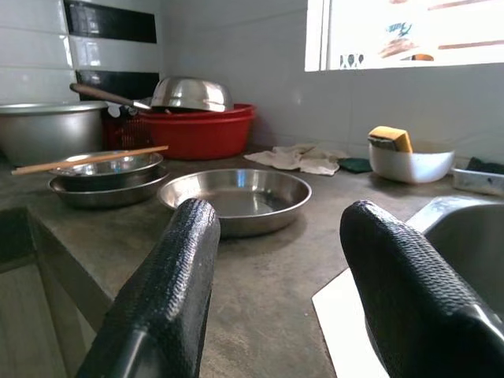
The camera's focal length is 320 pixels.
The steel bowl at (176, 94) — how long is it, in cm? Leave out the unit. 17.6
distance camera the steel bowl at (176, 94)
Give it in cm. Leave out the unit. 72.4
